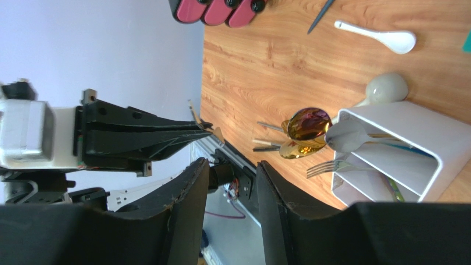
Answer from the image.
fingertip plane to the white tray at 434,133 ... 5.8 cm
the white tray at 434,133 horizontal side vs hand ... Right
